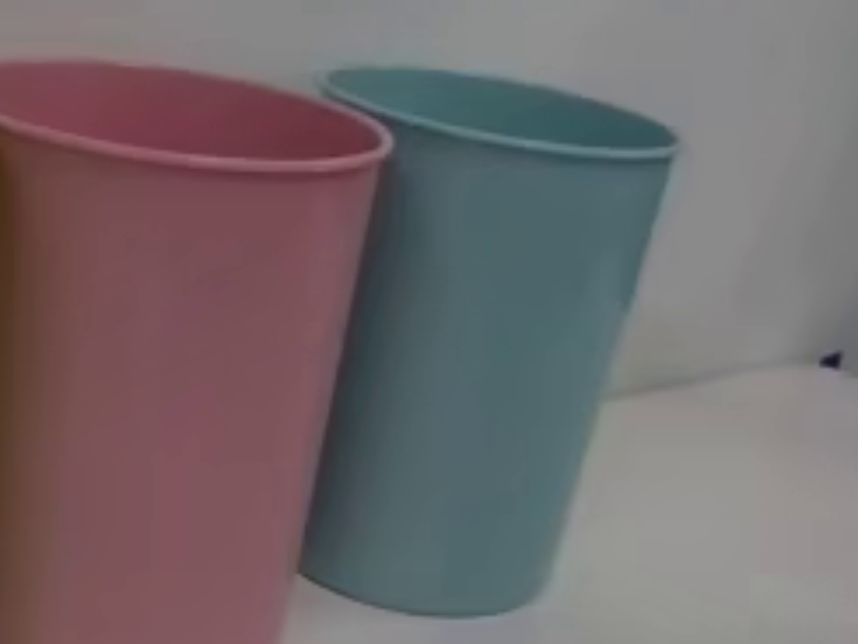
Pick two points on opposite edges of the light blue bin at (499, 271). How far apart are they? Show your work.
Actual span ~ 26.3 cm
Edge pixels: (467, 612), (503, 81)
Span in pixels = sqrt((503 - 467)**2 + (612 - 81)**2) = 532 px
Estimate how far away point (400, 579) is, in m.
0.64
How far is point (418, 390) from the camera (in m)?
0.60
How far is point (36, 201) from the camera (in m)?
0.46
